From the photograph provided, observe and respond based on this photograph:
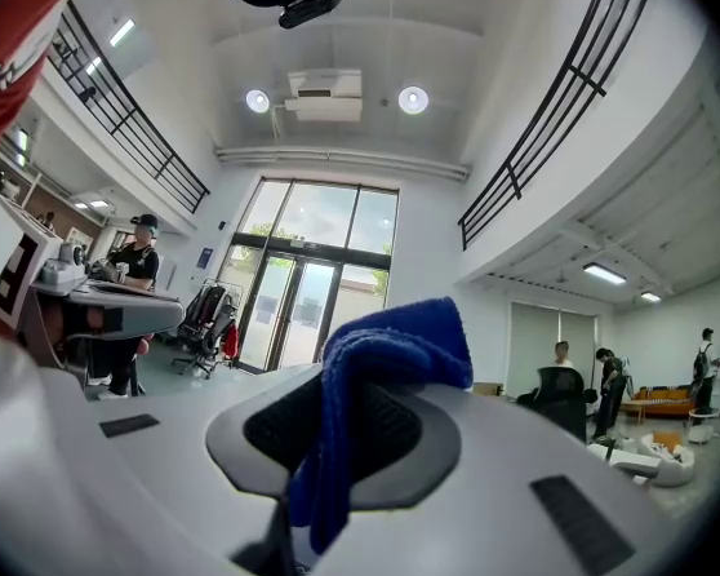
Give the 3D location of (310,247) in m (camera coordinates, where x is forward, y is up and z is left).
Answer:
(3.643, 0.783, 0.958)

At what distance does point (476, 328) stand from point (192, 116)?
713.1 cm

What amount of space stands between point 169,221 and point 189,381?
10.585 feet

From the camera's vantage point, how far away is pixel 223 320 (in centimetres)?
247.4

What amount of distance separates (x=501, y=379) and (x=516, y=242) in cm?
239.7

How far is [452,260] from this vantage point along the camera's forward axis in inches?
129.63

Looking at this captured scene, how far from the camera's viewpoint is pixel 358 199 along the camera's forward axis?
12.816ft

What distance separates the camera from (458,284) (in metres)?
3.21

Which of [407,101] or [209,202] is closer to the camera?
[407,101]

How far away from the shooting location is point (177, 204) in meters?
2.83

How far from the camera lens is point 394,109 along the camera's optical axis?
2939 millimetres

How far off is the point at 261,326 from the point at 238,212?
99.49 inches

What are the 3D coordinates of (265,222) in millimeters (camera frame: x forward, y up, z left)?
(3797, 1398, 2049)

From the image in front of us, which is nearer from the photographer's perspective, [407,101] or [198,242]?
[407,101]

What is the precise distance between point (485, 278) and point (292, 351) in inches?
144.18

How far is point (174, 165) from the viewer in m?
2.57

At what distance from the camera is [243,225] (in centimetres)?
379.6

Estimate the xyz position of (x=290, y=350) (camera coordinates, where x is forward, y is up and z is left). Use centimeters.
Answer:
(328.3, -112.5, 120.1)

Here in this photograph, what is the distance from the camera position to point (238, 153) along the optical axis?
3557 millimetres

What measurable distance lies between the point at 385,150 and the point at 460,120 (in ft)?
5.40

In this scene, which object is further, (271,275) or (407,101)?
(271,275)
